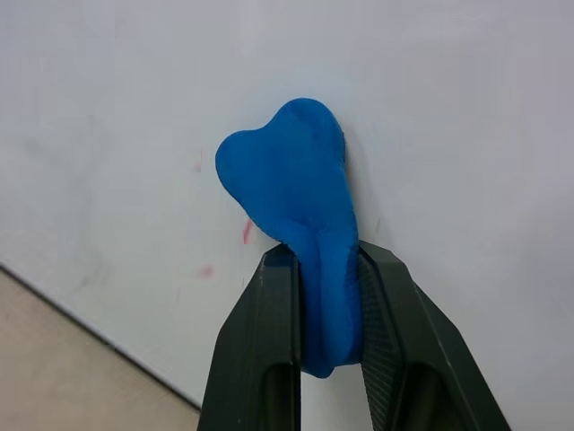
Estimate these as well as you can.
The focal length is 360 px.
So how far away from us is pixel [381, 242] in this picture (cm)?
Estimated at 11.0 cm.
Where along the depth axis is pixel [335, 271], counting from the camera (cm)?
About 8.3 cm.
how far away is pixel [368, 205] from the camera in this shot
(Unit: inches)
Roughly 4.3 in.
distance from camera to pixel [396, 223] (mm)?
Depth: 107 mm.
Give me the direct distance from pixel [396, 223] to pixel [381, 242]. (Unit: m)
Approximately 0.008 m.
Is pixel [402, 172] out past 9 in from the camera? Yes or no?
no
